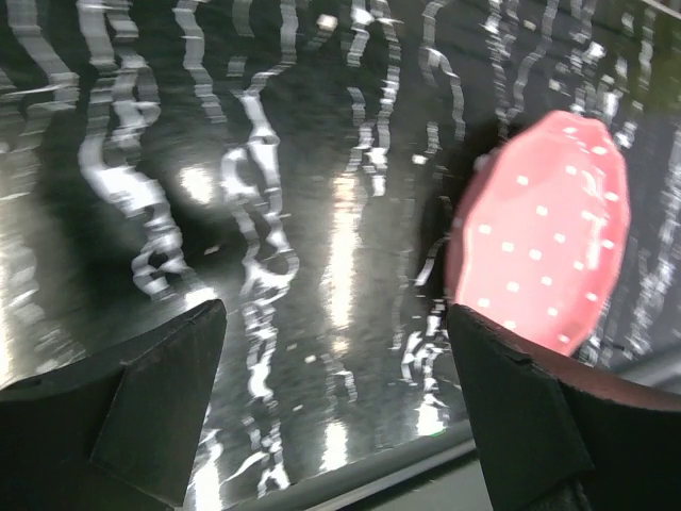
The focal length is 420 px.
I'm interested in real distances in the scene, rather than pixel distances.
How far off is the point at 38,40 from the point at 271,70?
88mm

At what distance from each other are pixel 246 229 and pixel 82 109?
0.266 feet

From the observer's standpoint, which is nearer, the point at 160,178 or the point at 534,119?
the point at 160,178

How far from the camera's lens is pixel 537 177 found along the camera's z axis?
29.3cm

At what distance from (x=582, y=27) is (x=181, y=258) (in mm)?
322

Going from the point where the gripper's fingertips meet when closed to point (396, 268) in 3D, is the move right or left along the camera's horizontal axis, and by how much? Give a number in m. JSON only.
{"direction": "right", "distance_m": 0.035}

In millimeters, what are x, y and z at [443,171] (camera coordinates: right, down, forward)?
(63, -55, 259)

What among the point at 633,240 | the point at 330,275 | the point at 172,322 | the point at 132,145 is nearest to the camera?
the point at 172,322

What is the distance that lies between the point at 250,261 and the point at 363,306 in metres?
0.08

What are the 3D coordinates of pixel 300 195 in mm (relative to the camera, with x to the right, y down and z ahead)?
(-21, -33, 212)

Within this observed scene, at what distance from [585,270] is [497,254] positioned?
0.391ft

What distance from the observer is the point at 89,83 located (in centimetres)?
15.6

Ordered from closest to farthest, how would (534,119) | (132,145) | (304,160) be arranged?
(132,145) < (304,160) < (534,119)

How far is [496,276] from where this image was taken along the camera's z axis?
0.959 ft

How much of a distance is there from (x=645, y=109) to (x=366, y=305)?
32.8cm

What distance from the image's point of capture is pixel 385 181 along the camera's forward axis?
0.24m

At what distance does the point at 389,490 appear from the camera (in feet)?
0.98

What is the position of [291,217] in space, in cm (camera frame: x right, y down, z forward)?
(-2.6, -2.1, 21.2)

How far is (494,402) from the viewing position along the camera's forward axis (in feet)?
0.34

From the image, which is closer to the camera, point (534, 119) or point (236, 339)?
point (236, 339)

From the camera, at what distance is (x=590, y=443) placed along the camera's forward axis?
0.07m

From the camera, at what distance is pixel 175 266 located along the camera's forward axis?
187 millimetres

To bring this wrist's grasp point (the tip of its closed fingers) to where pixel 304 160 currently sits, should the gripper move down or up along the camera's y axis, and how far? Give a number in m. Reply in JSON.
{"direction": "up", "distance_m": 0.069}

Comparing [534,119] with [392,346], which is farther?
[534,119]

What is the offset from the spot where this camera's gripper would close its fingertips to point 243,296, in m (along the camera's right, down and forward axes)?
(-0.047, -0.001, 0.058)

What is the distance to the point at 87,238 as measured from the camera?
0.17 m

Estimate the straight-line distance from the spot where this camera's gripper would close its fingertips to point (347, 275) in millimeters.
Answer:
89
